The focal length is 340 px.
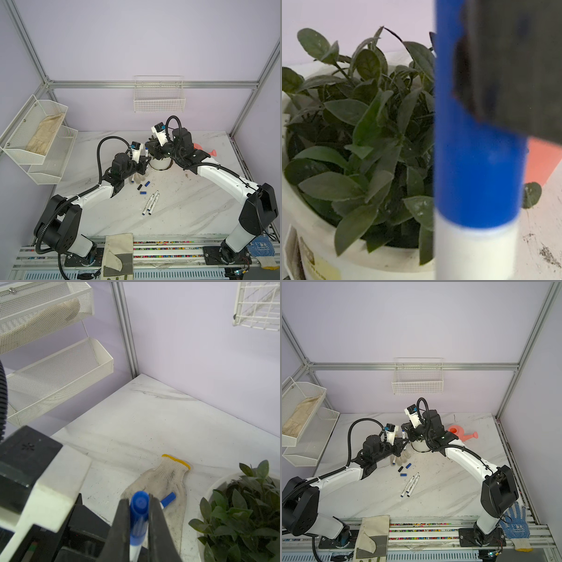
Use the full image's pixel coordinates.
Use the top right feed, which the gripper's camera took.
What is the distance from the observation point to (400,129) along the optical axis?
0.177 m

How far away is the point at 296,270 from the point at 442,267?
0.866ft

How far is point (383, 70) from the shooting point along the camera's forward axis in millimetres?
192

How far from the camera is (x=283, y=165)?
0.650ft

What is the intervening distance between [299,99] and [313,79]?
0.021m

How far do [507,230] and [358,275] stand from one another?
17.5 cm

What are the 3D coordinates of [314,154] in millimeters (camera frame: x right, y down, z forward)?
(-49, 6, 170)

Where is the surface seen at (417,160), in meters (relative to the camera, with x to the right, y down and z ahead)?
(-0.001, 0.010, 0.186)

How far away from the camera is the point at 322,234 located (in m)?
0.174

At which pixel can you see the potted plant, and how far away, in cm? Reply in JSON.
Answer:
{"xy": [357, 134], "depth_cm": 16.5}

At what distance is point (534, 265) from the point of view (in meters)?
0.351

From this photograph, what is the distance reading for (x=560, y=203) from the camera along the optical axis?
0.419 metres

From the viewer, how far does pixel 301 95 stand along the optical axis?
0.197 metres

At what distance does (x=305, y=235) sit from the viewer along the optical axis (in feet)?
0.597
